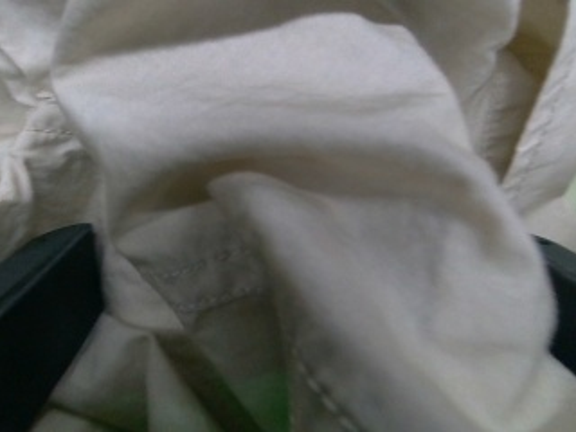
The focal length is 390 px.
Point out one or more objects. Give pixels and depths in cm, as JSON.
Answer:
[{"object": "crumpled cream garment", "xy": [294, 143], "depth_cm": 7.2}]

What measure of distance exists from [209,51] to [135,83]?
1.6 cm

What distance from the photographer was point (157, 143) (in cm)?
7.0

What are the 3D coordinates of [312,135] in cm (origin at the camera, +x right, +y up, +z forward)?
(0.4, 1.4, 7.1)

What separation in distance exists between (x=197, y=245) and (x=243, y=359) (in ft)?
0.09

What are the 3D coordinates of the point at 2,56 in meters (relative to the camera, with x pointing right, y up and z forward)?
(-0.070, 0.039, 0.089)

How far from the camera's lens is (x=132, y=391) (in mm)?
84

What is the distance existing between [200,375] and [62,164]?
2.27 inches

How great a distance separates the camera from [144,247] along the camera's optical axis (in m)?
0.08

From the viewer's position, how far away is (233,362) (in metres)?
0.08

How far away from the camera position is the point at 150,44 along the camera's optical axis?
0.08m

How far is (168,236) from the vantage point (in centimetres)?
7.7

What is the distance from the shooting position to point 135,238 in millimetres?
77

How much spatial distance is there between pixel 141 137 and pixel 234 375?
5.3 cm

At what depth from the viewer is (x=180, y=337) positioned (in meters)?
0.08
